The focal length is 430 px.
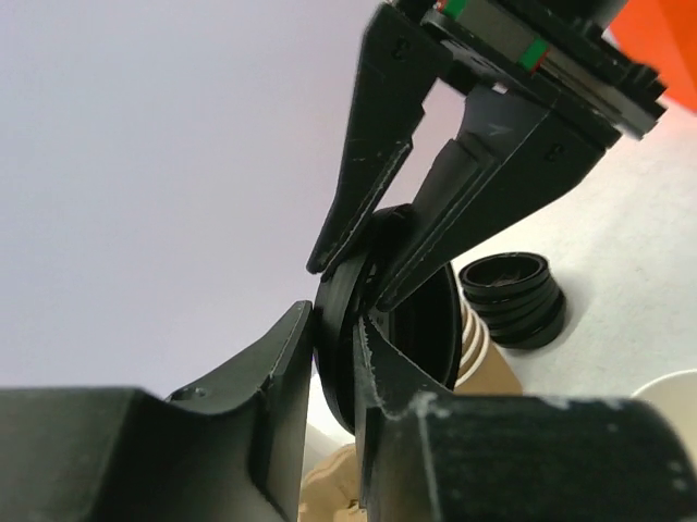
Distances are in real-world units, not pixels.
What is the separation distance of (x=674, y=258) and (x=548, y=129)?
37.9cm

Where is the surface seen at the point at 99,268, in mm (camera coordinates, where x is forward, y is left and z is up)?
(609, 354, -3)

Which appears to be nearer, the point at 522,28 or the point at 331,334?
the point at 522,28

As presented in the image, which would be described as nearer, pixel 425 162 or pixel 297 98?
pixel 297 98

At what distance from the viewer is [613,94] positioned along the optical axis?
0.113 metres

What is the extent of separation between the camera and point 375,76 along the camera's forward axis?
0.373ft

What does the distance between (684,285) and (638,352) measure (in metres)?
0.076

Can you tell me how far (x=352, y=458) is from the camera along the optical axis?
16.17 inches

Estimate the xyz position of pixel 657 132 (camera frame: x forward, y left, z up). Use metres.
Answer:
(0.541, -0.398, 0.171)

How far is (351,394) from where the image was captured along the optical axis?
14.1 cm

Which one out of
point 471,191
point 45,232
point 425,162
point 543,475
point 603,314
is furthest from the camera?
point 425,162

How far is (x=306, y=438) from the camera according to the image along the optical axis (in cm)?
47.5

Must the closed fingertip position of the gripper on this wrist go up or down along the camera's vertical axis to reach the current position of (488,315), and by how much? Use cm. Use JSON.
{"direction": "down", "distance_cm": 3.3}

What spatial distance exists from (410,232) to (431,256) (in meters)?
0.013

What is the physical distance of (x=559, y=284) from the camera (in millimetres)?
475

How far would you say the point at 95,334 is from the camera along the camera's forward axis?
2.025 feet

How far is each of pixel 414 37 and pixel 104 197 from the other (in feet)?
2.009

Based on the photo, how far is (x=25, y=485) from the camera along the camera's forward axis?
2.9 cm

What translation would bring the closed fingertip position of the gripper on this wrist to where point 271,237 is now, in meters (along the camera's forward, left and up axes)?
(0.554, 0.117, 0.063)

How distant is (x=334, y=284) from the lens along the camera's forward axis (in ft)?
0.452

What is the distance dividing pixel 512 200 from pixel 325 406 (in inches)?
22.22

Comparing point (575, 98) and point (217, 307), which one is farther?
point (217, 307)

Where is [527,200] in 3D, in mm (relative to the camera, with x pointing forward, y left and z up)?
(124, -53, 19)

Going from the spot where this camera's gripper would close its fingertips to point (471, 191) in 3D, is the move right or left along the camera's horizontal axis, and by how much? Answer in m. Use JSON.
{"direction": "right", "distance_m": 0.042}

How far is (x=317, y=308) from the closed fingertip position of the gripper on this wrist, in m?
0.010

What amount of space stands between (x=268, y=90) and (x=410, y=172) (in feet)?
0.999

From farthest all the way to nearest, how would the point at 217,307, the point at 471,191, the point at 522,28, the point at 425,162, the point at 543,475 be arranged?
1. the point at 425,162
2. the point at 217,307
3. the point at 471,191
4. the point at 522,28
5. the point at 543,475
